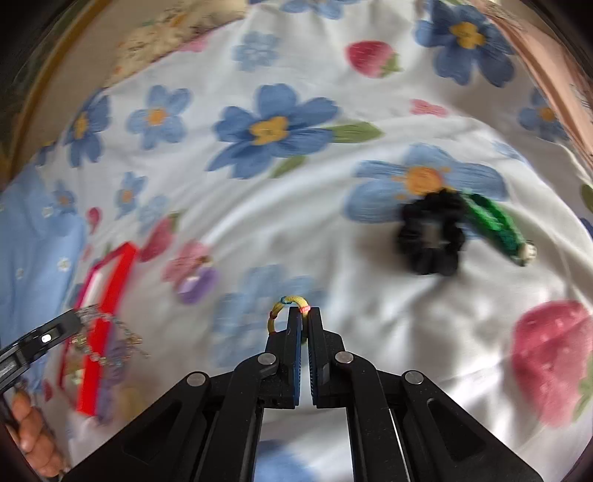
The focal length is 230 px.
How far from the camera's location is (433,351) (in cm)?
11.7

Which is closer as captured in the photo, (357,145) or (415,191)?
(415,191)

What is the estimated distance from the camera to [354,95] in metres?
0.37

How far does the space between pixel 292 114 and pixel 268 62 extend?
14.9 centimetres

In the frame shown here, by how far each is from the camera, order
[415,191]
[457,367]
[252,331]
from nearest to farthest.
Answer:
1. [457,367]
2. [252,331]
3. [415,191]

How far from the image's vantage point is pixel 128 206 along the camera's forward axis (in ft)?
1.57

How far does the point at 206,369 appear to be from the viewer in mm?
170

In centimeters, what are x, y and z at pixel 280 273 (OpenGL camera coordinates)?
(-1.8, -1.8, -20.6)

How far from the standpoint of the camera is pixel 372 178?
23.5 centimetres

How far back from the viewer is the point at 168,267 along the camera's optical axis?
287 mm

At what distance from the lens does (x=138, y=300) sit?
0.26 m

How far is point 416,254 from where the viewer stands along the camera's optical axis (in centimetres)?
15.0

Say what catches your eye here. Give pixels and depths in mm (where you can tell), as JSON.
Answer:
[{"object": "green clip", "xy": [497, 228]}, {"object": "black scrunchie", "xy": [430, 237], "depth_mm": 151}, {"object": "small yellow hair tie", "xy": [285, 310]}]

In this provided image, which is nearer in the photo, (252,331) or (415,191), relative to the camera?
(252,331)

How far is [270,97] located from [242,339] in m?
0.47

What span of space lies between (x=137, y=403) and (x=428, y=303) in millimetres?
287

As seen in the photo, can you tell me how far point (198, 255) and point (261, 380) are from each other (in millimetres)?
239

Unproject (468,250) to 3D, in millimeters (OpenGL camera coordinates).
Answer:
(133, 3, -145)
